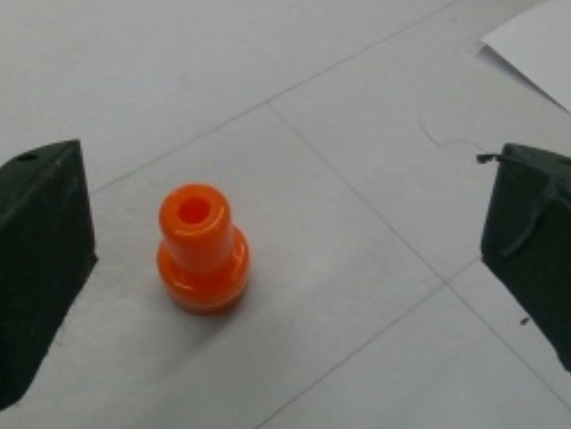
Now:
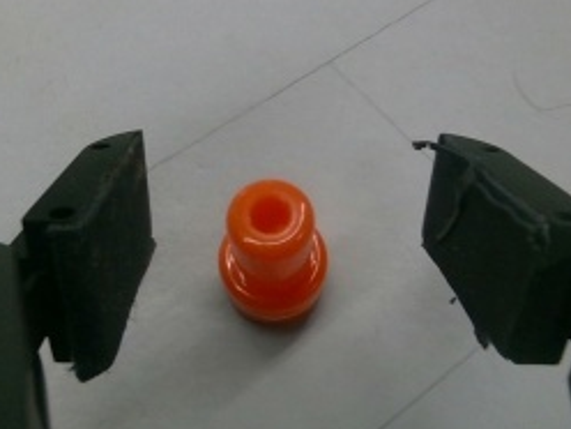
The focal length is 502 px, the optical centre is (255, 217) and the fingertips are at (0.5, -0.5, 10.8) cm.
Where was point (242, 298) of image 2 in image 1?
[176, 288]
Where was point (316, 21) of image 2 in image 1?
[258, 68]
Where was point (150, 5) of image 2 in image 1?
[117, 50]
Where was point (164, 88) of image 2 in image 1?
[124, 119]
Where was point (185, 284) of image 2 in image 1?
[130, 281]
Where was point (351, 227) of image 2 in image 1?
[276, 236]
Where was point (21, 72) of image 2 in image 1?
out of view
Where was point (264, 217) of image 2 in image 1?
[189, 212]
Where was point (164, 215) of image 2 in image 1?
[115, 224]
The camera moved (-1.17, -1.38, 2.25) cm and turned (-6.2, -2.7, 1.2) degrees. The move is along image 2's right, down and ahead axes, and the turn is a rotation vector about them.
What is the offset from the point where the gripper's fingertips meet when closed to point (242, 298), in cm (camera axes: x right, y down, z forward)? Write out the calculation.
In image 1: (176, 288)
Lens distortion: small
Corrected for the turn = (176, 288) rotated by (6.2, 2.7, -1.2) degrees = (202, 234)
Shift in y = 234 - 298 = -64 px
Pixels from centre = 234 - 217 = 17 px
Depth = (focal length × move down - pixels from centre × move ahead) / shift = (502 × (-1.38) - 17 × 2.25) / (-64) = (-692.76 - 38.25) / (-64) = -731.01 / (-64) = 11.4 cm
Right of the camera = (x - centre x) × depth / focal length = (242 - 255) × 11.4 / 502 = -0.3 cm
Down from the camera = (y - centre y) × depth / focal length = (298 - 217) × 11.4 / 502 = 1.8 cm
Offset = (right, down, depth) - fingertips = (-0.3, 1.8, 11.4) - (0.5, -0.5, 10.8) = (-0.8, 2.3, 0.6) cm
Is that point where the fingertips would close? no
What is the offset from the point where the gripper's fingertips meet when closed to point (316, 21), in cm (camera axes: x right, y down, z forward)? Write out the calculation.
In image 1: (258, 68)
Lens distortion: small
Corrected for the turn = (258, 68) rotated by (6.2, 2.7, -1.2) degrees = (278, 6)
Shift in x = 278 - 316 = -38 px
Pixels from centre = 278 - 255 = 23 px
Depth = (focal length × move right - pixels from centre × move ahead) / shift = (502 × (-1.17) - 23 × 2.25) / (-38) = (-587.34 - 51.75) / (-38) = -639.09 / (-38) = 16.8 cm
Right of the camera = (x - centre x) × depth / focal length = (316 - 255) × 16.8 / 502 = 2.0 cm
Down from the camera = (y - centre y) × depth / focal length = (21 - 217) × 16.8 / 502 = -6.6 cm
Offset = (right, down, depth) - fingertips = (2.0, -6.6, 16.8) - (0.5, -0.5, 10.8) = (1.5, -6.1, 6.0) cm
Is that point where the fingertips would close? no
